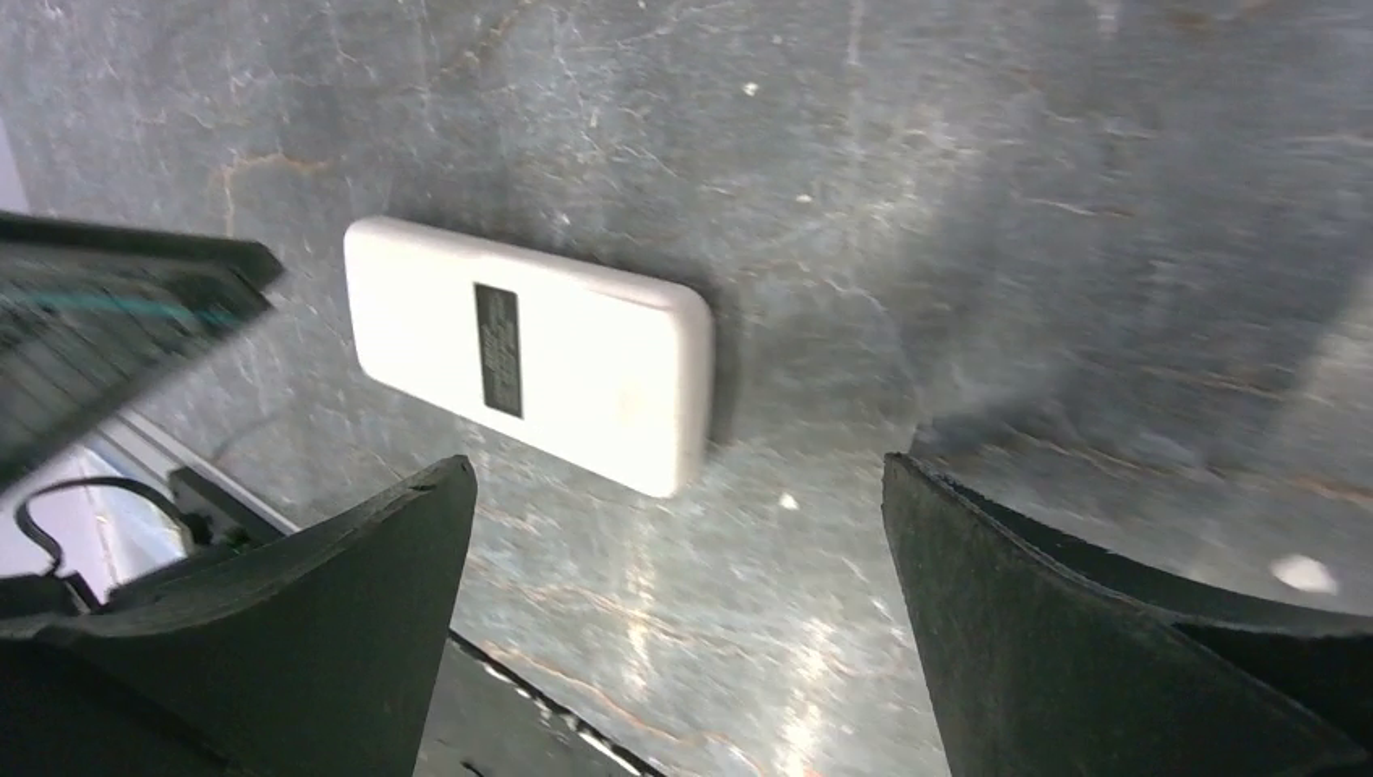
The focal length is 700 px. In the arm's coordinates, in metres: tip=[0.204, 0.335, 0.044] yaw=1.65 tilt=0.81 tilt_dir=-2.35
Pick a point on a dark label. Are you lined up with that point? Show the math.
Dark label: pixel (497, 303)
Going straight down, the gripper lands at: (752, 426)
Error right in the picture ≈ -0.068 m
Error up in the picture ≈ 0.027 m
Picture right, in the arm's axes = (cos(yaw), sin(yaw)) = (cos(1.65), sin(1.65)) = (-0.079, 0.997)
Picture up, in the arm's axes = (-sin(yaw), cos(yaw)) = (-0.997, -0.079)
Move = error right · picture right + error up · picture up = -0.068 · (-0.079, 0.997) + 0.027 · (-0.997, -0.079) = (-0.022, -0.070) m
New position = tip + move = (0.204, 0.335) + (-0.022, -0.070) = (0.182, 0.265) m
Distance to move = √((-0.022)² + (-0.070)²) = 0.073 m
Lined up (within 0.02 m)? 0.073 ≥ 0.02, so no
